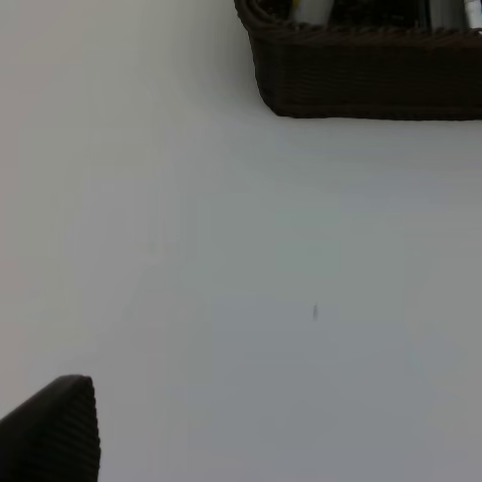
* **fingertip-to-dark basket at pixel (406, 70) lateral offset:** 0.10 m right
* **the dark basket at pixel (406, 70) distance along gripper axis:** 0.39 m
